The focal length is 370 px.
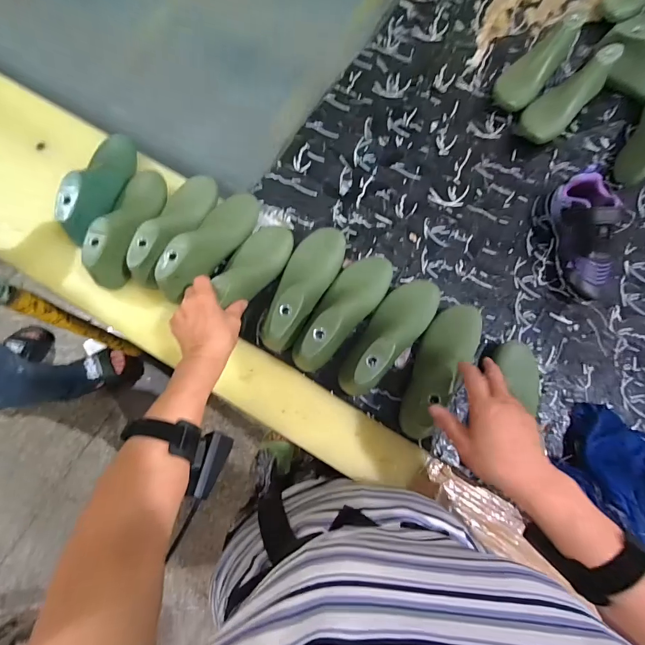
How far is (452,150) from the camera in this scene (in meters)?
0.666

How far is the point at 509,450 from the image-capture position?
1.131 feet

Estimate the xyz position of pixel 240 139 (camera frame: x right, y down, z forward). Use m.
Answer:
(-0.182, -0.403, 0.829)

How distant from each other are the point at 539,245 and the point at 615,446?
1.024 feet

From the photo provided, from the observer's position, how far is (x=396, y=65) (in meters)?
0.718

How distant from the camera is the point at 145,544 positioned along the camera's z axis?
27.1 centimetres

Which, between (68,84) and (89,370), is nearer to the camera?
(68,84)

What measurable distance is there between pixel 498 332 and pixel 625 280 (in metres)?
0.237

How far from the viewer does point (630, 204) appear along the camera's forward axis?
0.654 metres

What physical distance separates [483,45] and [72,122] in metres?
0.790

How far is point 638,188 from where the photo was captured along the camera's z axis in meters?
0.656

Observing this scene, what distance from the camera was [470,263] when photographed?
1.940ft

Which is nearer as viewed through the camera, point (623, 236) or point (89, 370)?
point (623, 236)

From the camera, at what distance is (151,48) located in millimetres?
832

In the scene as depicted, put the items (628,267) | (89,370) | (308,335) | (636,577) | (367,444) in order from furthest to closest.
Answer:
(89,370) → (628,267) → (367,444) → (308,335) → (636,577)

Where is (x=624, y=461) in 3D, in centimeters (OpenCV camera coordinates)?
(39.2, 18.2, 48.8)

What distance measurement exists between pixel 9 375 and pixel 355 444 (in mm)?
745

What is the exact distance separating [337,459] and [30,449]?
1.089m

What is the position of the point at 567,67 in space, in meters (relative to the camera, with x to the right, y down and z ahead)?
(0.473, -0.491, 0.745)

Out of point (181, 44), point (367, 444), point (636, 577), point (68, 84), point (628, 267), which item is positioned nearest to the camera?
point (636, 577)

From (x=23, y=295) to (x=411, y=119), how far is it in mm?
759

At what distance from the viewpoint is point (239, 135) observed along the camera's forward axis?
2.751ft

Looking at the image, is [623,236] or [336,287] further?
[623,236]
